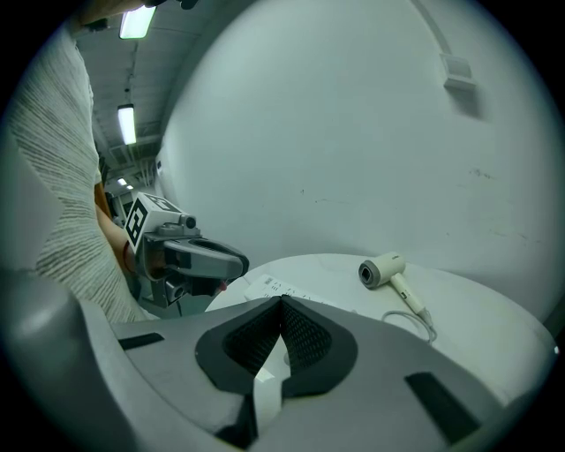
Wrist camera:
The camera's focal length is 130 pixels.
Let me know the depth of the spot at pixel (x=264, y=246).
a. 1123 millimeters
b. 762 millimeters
b
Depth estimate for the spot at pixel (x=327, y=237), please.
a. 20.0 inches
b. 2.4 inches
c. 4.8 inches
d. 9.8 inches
a
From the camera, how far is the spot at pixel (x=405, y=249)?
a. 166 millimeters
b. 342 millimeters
b
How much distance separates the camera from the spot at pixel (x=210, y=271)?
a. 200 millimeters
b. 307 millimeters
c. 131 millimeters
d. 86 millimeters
c
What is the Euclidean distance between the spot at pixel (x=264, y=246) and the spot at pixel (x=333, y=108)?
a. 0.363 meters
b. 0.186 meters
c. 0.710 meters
c
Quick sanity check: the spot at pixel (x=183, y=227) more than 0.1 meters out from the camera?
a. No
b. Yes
b
